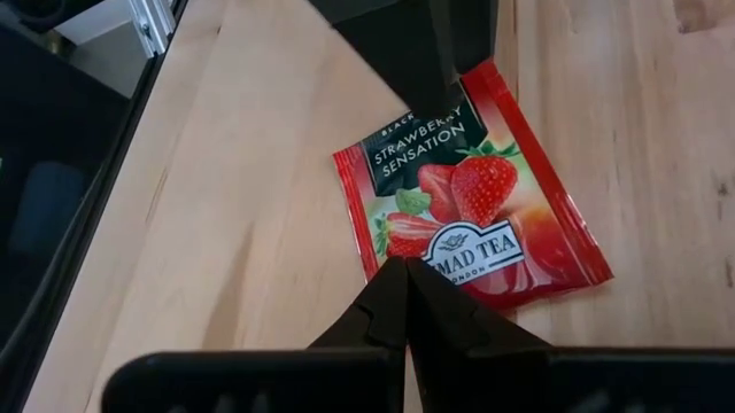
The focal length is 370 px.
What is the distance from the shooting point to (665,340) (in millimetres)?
76

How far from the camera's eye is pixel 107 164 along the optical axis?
0.199 metres

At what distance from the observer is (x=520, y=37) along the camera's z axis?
11.4cm

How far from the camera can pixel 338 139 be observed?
133 millimetres

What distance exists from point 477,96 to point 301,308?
0.275 ft

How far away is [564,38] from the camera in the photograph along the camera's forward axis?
0.354 feet

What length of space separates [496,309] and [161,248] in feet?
0.445

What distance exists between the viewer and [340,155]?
130mm

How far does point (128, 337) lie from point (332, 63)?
0.136 m

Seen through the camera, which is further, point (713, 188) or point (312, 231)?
point (312, 231)

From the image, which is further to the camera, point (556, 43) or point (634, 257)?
point (556, 43)

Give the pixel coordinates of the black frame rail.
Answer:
(113, 171)

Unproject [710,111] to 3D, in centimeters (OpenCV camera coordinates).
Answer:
(7.8, -2.2, 8.6)

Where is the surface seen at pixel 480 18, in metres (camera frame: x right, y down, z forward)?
(0.035, -0.063, 0.123)

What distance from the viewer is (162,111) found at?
7.54 inches

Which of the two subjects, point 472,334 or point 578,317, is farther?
point 578,317

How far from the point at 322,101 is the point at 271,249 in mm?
59

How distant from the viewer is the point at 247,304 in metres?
0.126
